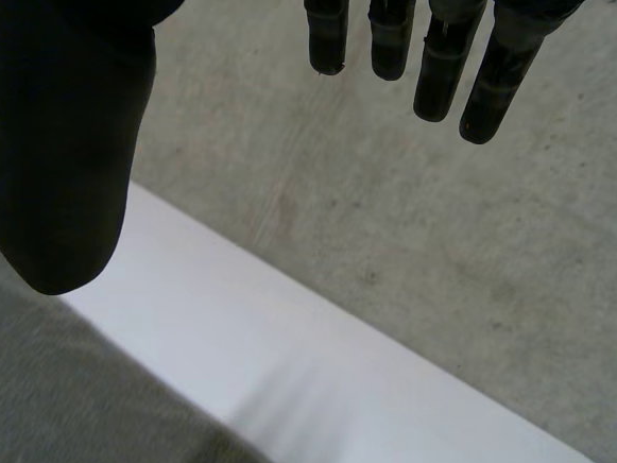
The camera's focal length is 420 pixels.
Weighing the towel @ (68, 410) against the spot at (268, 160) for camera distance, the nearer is the towel @ (68, 410).
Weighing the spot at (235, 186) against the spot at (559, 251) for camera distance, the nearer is the spot at (559, 251).
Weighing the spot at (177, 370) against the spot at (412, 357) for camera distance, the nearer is the spot at (177, 370).
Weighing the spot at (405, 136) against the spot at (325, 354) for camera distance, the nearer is the spot at (325, 354).
